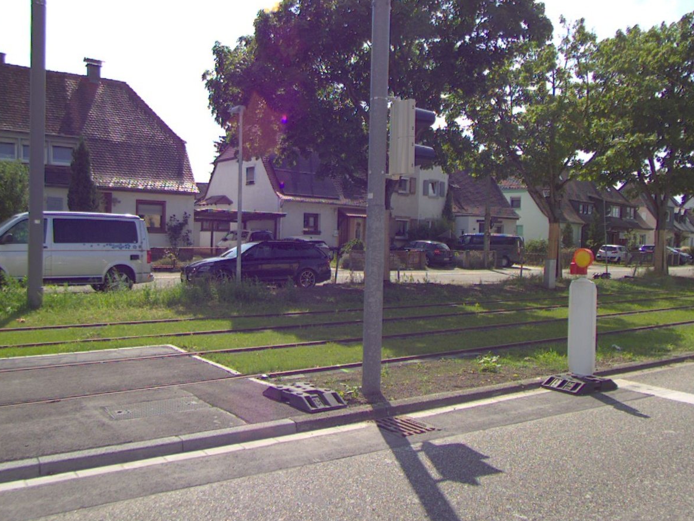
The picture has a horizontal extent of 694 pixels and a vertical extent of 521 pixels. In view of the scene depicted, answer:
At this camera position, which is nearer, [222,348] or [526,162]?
[222,348]

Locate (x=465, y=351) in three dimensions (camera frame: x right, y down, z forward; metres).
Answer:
(1.73, 1.30, 8.88)

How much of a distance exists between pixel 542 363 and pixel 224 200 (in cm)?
3087

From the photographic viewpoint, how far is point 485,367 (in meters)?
7.59

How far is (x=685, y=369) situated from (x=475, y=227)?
34799mm

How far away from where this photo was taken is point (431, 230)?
37.7m

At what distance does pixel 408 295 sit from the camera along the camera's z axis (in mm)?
16110

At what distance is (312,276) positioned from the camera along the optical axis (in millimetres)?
17452

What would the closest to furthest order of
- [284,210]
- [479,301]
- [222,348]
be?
[222,348] < [479,301] < [284,210]

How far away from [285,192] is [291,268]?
52.5ft

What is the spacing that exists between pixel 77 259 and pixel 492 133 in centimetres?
1561

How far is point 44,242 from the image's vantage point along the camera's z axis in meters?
12.8

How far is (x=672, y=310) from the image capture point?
15.8 m

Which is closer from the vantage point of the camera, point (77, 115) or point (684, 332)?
point (684, 332)

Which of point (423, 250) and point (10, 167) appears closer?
point (10, 167)

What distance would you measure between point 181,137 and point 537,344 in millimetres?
25465

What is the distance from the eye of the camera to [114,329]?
905 cm

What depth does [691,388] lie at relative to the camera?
6.98 metres

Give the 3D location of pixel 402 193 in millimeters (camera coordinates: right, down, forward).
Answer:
(3598, -4299, 39422)

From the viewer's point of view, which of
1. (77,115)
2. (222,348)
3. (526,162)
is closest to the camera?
(222,348)

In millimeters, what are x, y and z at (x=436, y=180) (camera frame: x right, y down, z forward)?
(6224, -5395, 41757)

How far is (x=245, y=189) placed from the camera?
3478 cm

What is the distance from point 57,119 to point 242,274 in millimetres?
18928
